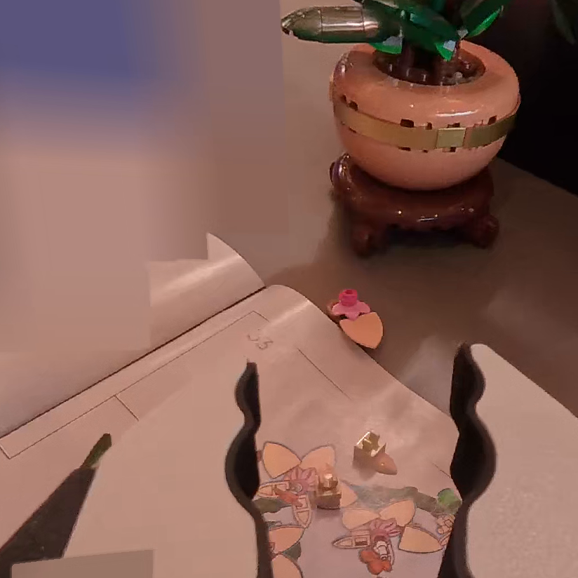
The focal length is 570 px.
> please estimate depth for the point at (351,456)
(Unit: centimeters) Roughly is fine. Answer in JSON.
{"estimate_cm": 19}
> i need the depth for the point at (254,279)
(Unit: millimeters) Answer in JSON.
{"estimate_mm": 263}
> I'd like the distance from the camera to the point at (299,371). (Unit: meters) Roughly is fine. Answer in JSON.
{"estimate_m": 0.22}
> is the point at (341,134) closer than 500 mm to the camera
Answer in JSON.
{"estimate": true}
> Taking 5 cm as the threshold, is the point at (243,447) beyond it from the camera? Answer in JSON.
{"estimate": true}
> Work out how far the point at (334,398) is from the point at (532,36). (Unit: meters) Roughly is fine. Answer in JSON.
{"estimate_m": 0.22}
